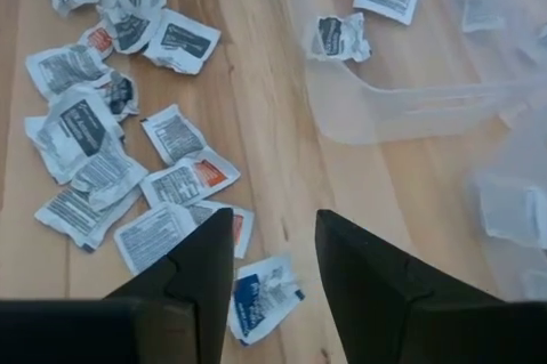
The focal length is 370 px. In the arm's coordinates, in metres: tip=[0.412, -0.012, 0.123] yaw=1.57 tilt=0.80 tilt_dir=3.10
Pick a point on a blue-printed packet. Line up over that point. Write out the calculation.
Blue-printed packet: pixel (260, 289)
Going straight down, the gripper lands at: (248, 278)
Error right in the picture ≈ 0.007 m
Error up in the picture ≈ -0.006 m
Picture right, in the arm's axes = (cos(yaw), sin(yaw)) = (cos(1.57), sin(1.57)) = (0.001, 1.000)
Picture up, in the arm's axes = (-sin(yaw), cos(yaw)) = (-1.000, 0.001)
Move = error right × picture right + error up × picture up = 0.007 × (0.001, 1.000) + (-0.006) × (-1.000, 0.001) = (0.006, 0.007) m
Goal = tip + move = (0.412, -0.012) + (0.006, 0.007) = (0.418, -0.005) m
Length of the move = √(0.006² + 0.007²) = 0.009 m
Lined up before the move (within 0.02 m)? 0.009 < 0.02, so yes
